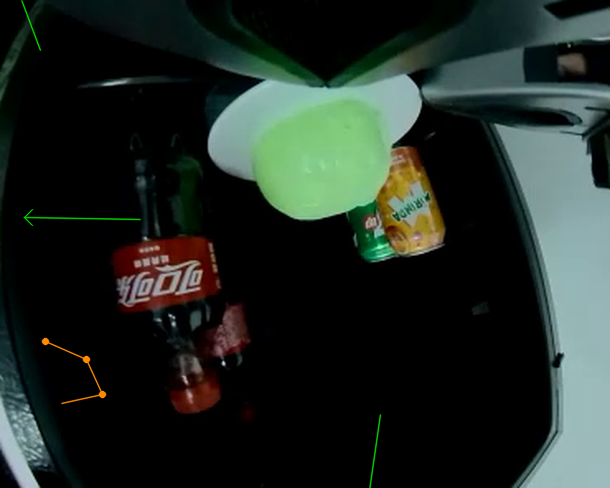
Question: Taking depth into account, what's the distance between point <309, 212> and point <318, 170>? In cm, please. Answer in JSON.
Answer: {"estimate_cm": 2.8}

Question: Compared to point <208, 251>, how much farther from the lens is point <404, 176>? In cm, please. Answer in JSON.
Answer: {"estimate_cm": 9.0}

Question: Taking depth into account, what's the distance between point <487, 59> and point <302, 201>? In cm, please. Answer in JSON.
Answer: {"estimate_cm": 14.0}

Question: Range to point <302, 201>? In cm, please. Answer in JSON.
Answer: {"estimate_cm": 14.3}

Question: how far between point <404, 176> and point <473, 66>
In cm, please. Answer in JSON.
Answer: {"estimate_cm": 12.4}

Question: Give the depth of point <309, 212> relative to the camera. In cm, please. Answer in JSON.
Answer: {"estimate_cm": 14.9}

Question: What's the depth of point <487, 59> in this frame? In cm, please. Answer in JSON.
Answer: {"estimate_cm": 9.8}

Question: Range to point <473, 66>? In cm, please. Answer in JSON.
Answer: {"estimate_cm": 10.4}

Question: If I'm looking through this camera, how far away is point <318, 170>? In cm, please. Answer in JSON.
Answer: {"estimate_cm": 13.0}

